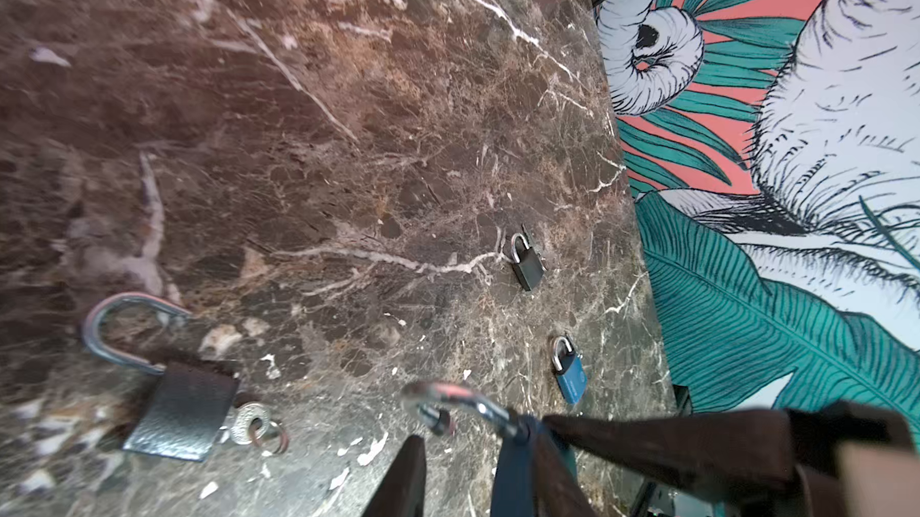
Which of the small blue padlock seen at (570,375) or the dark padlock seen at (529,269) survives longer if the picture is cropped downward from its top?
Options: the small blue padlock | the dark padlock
the small blue padlock
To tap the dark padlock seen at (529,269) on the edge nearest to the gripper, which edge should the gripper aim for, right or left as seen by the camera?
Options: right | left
left
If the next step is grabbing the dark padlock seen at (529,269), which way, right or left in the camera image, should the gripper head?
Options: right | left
right
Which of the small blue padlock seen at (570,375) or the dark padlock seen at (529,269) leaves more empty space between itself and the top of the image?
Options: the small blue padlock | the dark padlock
the small blue padlock
